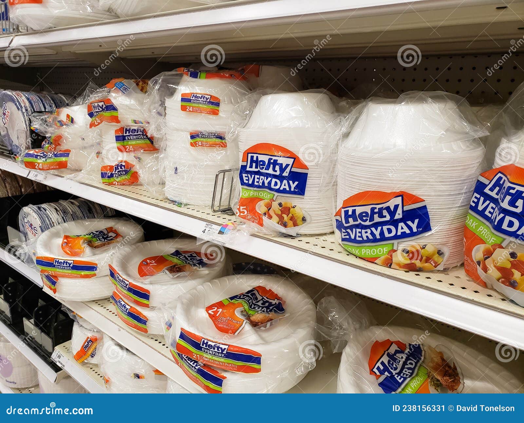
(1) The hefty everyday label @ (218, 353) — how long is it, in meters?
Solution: 0.150
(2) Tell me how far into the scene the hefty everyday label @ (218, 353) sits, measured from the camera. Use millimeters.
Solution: 856
